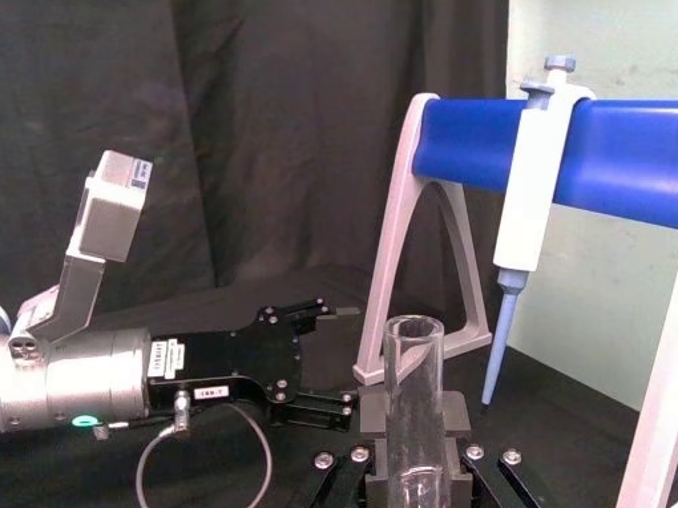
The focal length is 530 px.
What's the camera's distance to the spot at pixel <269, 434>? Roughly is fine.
About 47 centimeters from the camera.
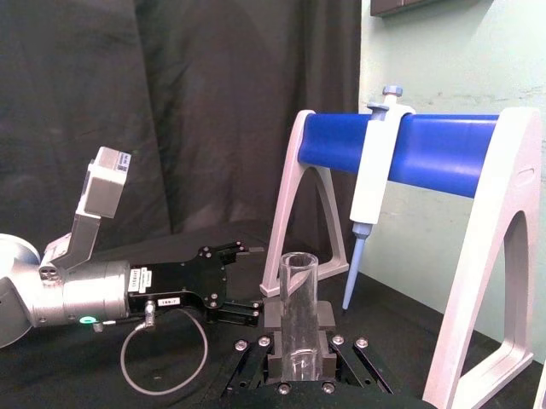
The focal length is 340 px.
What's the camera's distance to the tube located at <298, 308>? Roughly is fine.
About 14 centimeters from the camera.
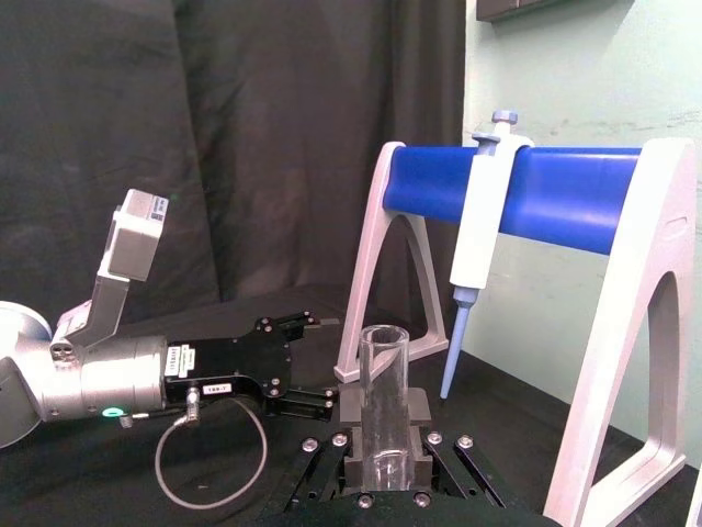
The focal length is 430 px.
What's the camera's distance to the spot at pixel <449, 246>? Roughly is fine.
About 90 centimeters from the camera.
